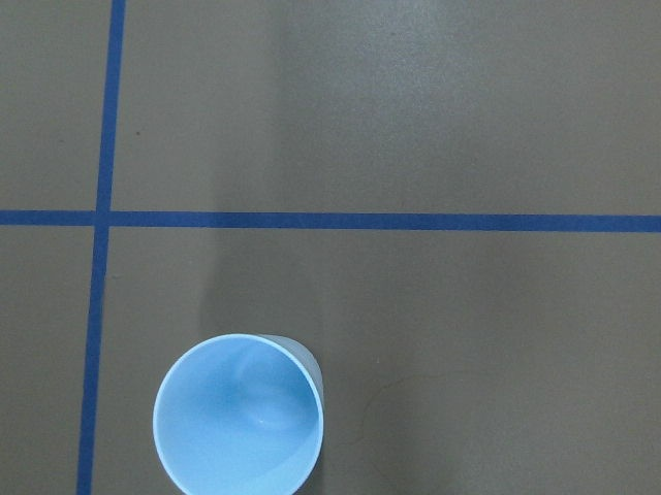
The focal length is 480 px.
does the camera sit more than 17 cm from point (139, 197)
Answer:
yes
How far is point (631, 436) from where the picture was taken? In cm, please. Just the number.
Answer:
27.1
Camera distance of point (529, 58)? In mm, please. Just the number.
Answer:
293
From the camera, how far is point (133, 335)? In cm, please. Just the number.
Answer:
30.3
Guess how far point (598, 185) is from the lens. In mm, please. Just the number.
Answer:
283
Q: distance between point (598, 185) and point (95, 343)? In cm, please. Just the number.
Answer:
32.7
